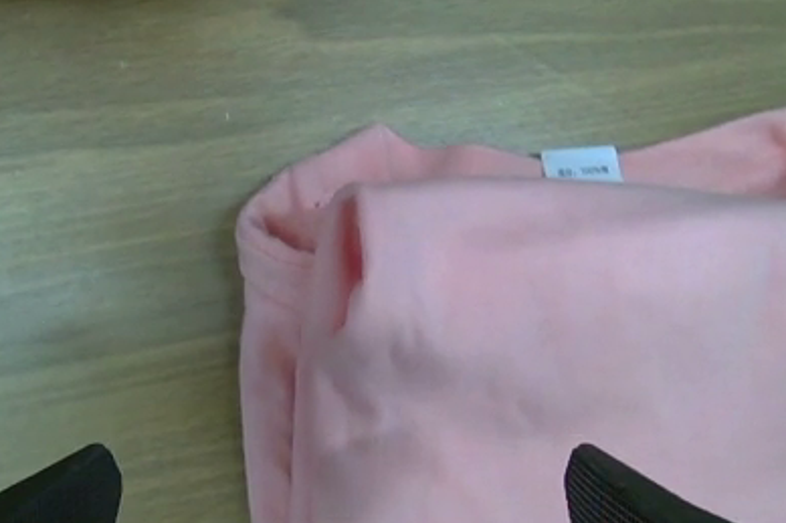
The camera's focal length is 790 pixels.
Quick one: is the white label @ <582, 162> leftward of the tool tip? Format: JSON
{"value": false}
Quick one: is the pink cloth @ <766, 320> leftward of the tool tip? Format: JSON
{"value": false}
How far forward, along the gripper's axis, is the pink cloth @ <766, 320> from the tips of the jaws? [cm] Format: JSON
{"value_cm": 7.1}
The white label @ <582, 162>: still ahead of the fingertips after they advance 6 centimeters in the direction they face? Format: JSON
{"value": true}
